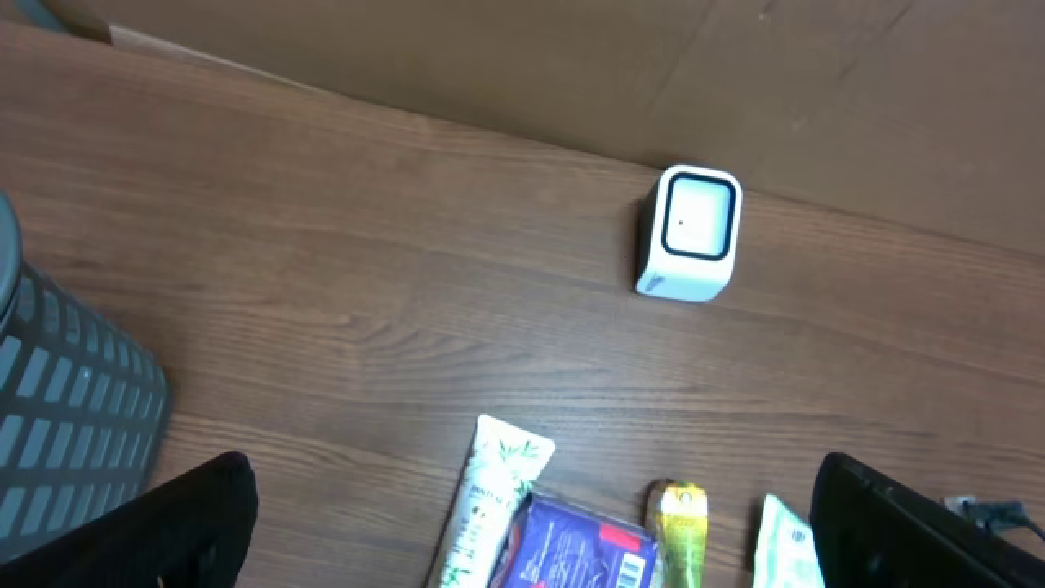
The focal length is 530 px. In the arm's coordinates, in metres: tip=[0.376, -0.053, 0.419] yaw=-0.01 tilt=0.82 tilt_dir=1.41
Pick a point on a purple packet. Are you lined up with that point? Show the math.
Purple packet: at (575, 549)
Spot straight below the gripper: (443, 485)
Error right in the image ≈ 0.109 m
Error up in the image ≈ -0.049 m
Image right, in the arm's axes = (cos(yaw), sin(yaw)) = (cos(-0.01), sin(-0.01)) = (1.000, -0.010)
Image up, in the arm's axes = (-sin(yaw), cos(yaw)) = (0.010, 1.000)
Move = error right × image right + error up × image up = 0.109 × (1.000, -0.010) + (-0.049) × (0.010, 1.000) = (0.109, -0.050) m
New position = tip + move = (0.376, -0.053) + (0.109, -0.050) = (0.485, -0.103) m
Length of the move = √(0.109² + (-0.050)²) = 0.120 m
Lined up (within 0.02 m)? 0.120 ≥ 0.02, so no
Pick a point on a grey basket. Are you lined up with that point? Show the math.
Grey basket: at (85, 394)
Spot straight below the gripper: (443, 485)
Error right in the image ≈ -0.237 m
Error up in the image ≈ 0.051 m
Image right, in the arm's axes = (cos(yaw), sin(yaw)) = (cos(-0.01), sin(-0.01)) = (1.000, -0.010)
Image up, in the arm's axes = (-sin(yaw), cos(yaw)) = (0.010, 1.000)
Move = error right × image right + error up × image up = -0.237 × (1.000, -0.010) + 0.051 × (0.010, 1.000) = (-0.236, 0.053) m
New position = tip + move = (0.376, -0.053) + (-0.236, 0.053) = (0.140, 0.000) m
Length of the move = √((-0.236)² + 0.053²) = 0.242 m
Lined up (within 0.02 m)? 0.242 ≥ 0.02, so no
